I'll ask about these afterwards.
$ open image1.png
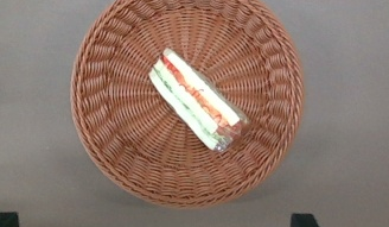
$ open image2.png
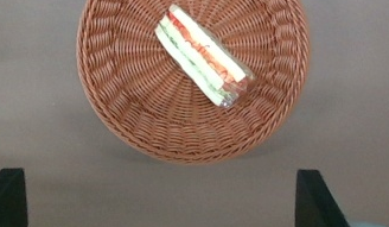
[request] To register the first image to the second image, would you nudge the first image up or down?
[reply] up
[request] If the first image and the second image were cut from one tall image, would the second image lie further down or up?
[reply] down
